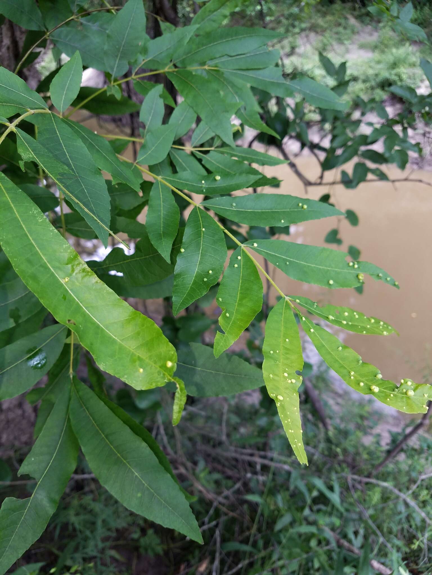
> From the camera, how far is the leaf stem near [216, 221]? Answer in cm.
32
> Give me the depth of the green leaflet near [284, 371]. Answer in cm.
25
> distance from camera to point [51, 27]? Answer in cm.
35
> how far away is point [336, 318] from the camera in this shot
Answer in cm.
27
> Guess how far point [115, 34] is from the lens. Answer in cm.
31
